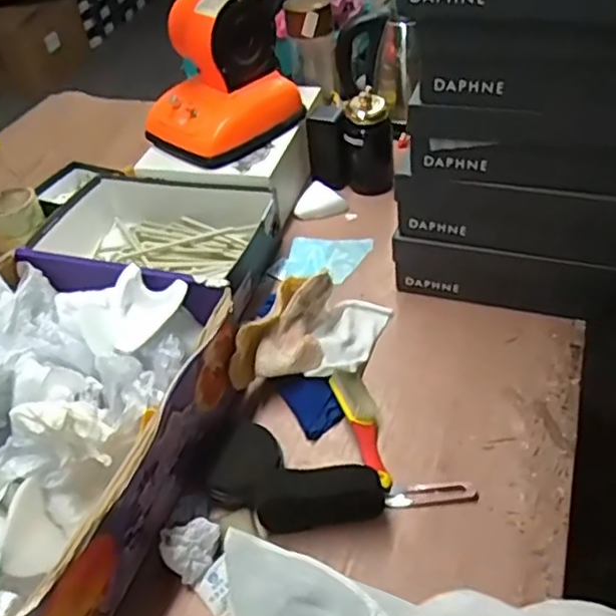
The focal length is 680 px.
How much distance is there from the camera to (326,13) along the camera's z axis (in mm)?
1121

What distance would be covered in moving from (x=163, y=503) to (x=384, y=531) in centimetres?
22.3

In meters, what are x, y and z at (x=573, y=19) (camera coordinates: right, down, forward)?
(0.245, -0.266, 0.621)

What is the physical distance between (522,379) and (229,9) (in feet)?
2.046

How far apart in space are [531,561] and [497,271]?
0.355m

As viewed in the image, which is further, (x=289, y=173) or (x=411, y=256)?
(x=289, y=173)

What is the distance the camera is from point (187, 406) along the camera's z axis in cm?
70.5

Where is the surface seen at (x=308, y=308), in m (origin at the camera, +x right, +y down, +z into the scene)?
(0.001, 0.001, 0.844)

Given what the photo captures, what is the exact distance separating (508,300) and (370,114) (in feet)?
1.144

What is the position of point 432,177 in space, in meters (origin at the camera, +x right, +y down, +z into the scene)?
(0.147, -0.154, 0.798)

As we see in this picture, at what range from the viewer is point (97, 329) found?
74.4 centimetres

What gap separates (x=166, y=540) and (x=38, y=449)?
0.152m

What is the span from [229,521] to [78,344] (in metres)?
0.243

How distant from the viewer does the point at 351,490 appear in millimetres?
678

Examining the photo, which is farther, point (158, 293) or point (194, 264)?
point (194, 264)

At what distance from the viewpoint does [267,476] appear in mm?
687

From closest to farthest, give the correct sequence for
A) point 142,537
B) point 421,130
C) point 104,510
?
point 104,510 < point 142,537 < point 421,130

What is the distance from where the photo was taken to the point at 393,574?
0.657 m

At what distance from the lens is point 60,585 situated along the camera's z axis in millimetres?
541

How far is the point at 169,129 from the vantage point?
1022 millimetres

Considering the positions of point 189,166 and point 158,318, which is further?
point 189,166

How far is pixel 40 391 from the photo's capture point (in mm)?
698

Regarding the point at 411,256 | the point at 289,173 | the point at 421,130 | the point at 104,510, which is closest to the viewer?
the point at 104,510
